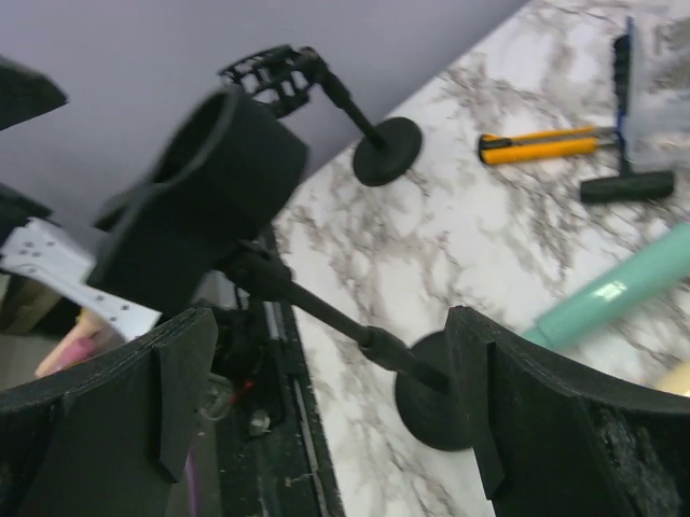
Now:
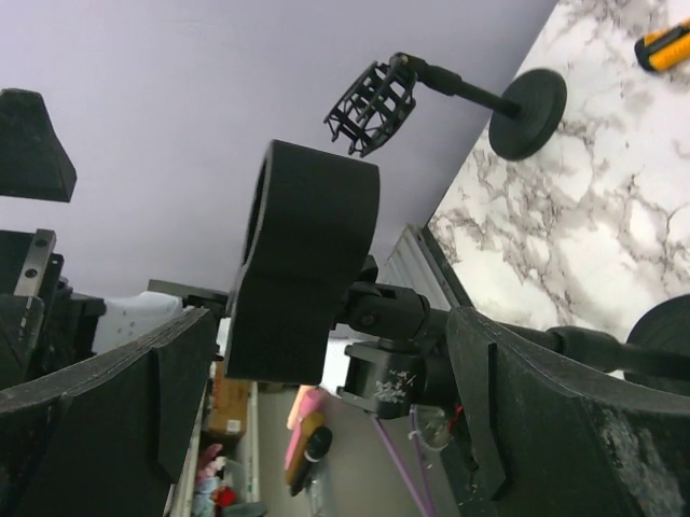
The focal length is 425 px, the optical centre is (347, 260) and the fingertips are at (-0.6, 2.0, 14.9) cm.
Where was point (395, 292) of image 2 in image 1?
[268, 256]
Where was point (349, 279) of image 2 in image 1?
[243, 230]
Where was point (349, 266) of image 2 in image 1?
[256, 220]
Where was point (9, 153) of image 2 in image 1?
out of view
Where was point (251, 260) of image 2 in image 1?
[179, 180]
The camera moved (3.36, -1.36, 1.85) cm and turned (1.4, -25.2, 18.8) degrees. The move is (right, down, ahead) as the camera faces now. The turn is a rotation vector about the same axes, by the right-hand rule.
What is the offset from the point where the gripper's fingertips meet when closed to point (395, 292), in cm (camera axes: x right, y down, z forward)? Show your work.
In image 1: (268, 256)
Lens distortion: small
Corrected for the turn = (268, 256) rotated by (-1.4, 25.2, -18.8) degrees = (460, 261)
Disparity in x = 460 - 395 = 65 px
Pixels from centre = 460 - 347 = 113 px
Depth = (focal length * move right - pixels from centre * move ahead) / disparity = (425 * 3.36 - 113 * 1.85) / 65 = (1428 - 209.05) / 65 = 1218.95 / 65 = 18.8 cm
Right of the camera = (x - centre x) * depth / focal length = (395 - 347) * 18.8 / 425 = 2.1 cm
Down from the camera = (y - centre y) * depth / focal length = (292 - 260) * 18.8 / 425 = 1.4 cm
Offset = (right, down, depth) - fingertips = (2.1, 1.4, 18.8) - (-0.6, 2.0, 14.9) = (2.7, -0.6, 3.9) cm
Would closing now pinch that exact spot? no
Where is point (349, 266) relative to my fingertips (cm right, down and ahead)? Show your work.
In image 1: (256, 220)
Lens distortion: small
Corrected for the turn = (256, 220) rotated by (-1.4, 25.2, -18.8) degrees = (436, 231)
Disparity in x = 436 - 349 = 87 px
Pixels from centre = 436 - 347 = 89 px
Depth = (focal length * move right - pixels from centre * move ahead) / disparity = (425 * 3.36 - 89 * 1.85) / 87 = (1428 - 164.65) / 87 = 1263.35 / 87 = 14.5 cm
Right of the camera = (x - centre x) * depth / focal length = (349 - 347) * 14.5 / 425 = 0.1 cm
Down from the camera = (y - centre y) * depth / focal length = (266 - 260) * 14.5 / 425 = 0.2 cm
Offset = (right, down, depth) - fingertips = (0.1, 0.2, 14.5) - (-0.6, 2.0, 14.9) = (0.7, -1.8, -0.4) cm
Would closing now pinch that exact spot? maybe
